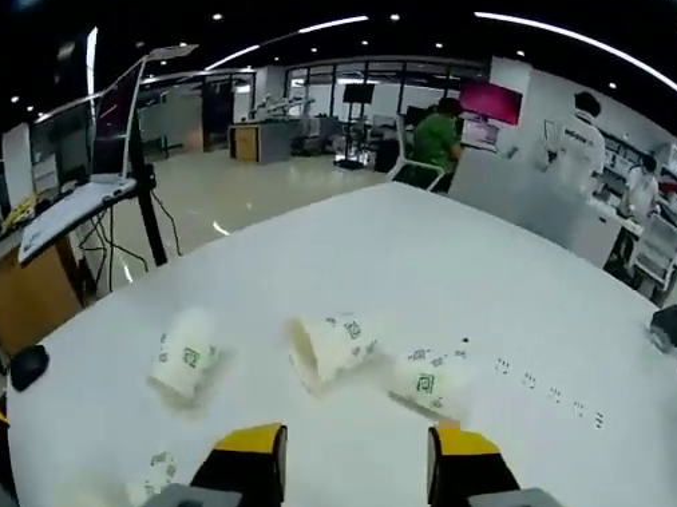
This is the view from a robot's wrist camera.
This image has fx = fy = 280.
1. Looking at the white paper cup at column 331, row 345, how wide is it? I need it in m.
0.056 m
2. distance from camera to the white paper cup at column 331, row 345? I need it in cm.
24.6 cm
